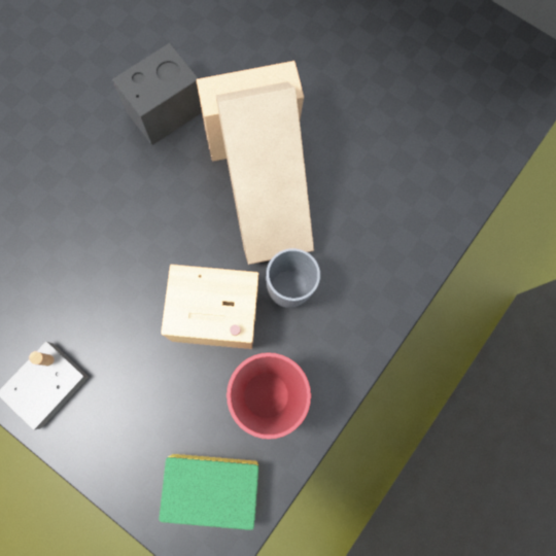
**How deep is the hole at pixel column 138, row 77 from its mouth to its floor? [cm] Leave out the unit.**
0.4

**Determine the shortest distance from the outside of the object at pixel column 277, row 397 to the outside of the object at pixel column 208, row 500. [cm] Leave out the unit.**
4.1

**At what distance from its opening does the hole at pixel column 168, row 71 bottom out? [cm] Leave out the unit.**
0.4

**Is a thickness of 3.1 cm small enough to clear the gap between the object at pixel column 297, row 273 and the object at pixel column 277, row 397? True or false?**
True

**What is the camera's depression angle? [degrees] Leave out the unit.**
77

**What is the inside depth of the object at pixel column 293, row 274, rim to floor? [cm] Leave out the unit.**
7.6

